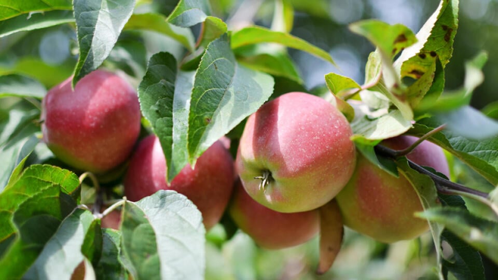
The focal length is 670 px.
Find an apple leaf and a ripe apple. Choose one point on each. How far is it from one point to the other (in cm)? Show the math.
Apple leaf: at (222, 96), depth: about 39.1 cm
Ripe apple: at (295, 153), depth: about 40.0 cm
Gap in the image plane: about 5.5 cm
Depth gap = 40.0 - 39.1 = 0.9 cm
Distance = sqrt(gap in the image plane^2 + depth gap^2) = sqrt(5.5^2 + 0.9^2) = 5.6 cm
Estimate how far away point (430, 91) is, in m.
0.406
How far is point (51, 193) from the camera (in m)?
0.382
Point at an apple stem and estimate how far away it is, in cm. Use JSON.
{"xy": [417, 142], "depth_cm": 39.9}
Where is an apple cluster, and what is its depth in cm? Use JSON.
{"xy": [259, 172], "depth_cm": 41.8}
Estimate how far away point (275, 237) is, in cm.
49.5
